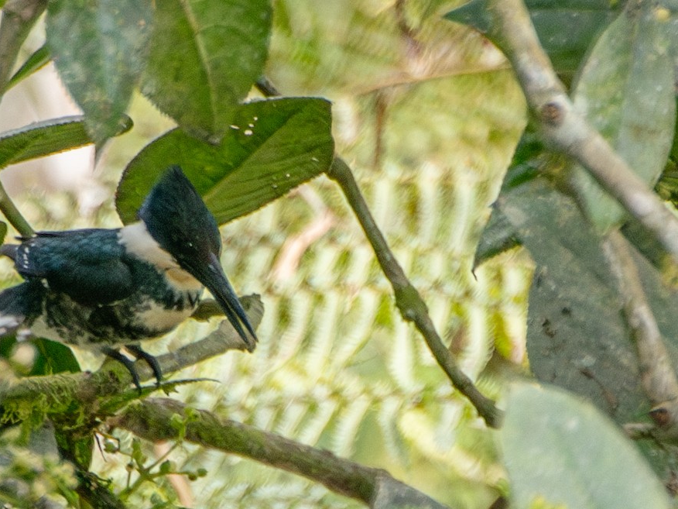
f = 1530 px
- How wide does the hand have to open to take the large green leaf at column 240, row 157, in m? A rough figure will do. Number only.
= 0.07
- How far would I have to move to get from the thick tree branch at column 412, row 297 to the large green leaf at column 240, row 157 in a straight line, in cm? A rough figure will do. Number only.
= 15
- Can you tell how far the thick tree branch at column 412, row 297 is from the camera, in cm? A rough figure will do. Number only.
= 104
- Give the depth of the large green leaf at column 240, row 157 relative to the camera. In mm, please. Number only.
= 1018
